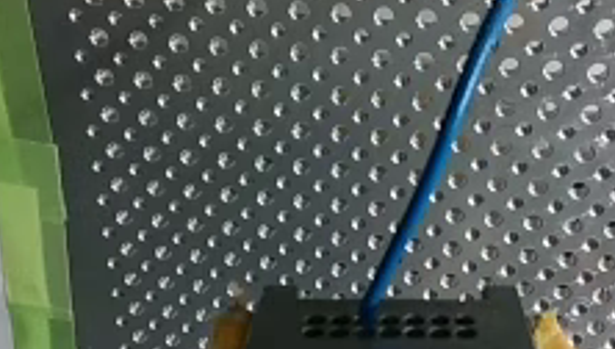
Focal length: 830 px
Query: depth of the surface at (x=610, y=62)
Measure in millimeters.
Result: That's 376 millimeters.
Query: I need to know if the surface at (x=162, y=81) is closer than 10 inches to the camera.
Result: No
